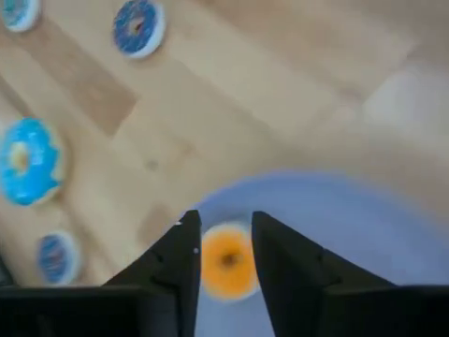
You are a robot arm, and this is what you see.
Work out how much the end effector should move sideways and vertically to point at the small orange-iced donut at pixel column 228, row 270. Roughly is fine. Tell me briefly. -> Approximately 0 inches to the right and 3 inches down.
How close are the fingertips to the blue-iced donut at pixel column 31, row 155, distance-wise? Roughly is fine. Tell me briefly. -> About 9 inches from the blue-iced donut at pixel column 31, row 155.
